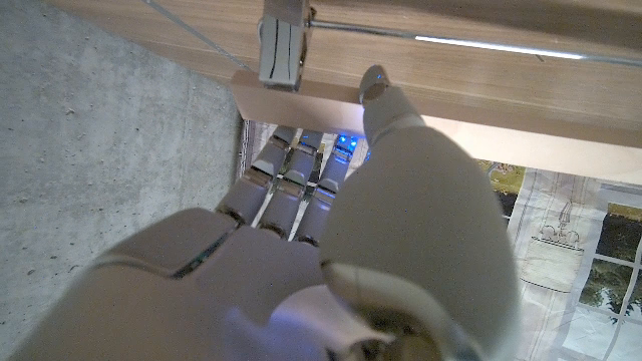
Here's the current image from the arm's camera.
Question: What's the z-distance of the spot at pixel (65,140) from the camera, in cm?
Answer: 36.8 cm

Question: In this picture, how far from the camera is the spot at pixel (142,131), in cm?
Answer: 48.4 cm

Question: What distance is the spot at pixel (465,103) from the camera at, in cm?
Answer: 33.4 cm

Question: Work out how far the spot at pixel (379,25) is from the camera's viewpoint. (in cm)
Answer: 18.5 cm

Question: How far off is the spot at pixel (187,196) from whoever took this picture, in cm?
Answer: 64.9 cm

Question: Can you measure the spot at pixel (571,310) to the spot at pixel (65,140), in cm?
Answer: 113.2 cm

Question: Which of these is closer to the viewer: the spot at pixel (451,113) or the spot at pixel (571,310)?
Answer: the spot at pixel (451,113)

